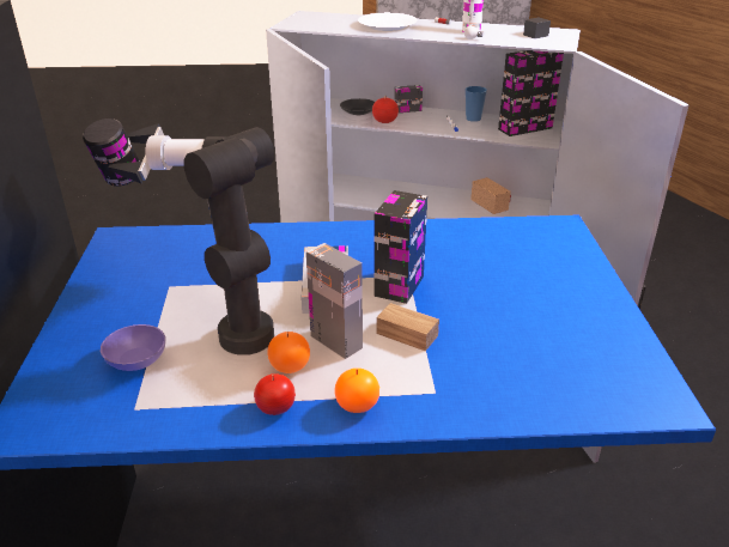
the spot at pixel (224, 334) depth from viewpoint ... 1.21 m
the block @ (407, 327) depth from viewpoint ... 1.22 m
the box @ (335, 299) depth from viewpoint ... 1.16 m
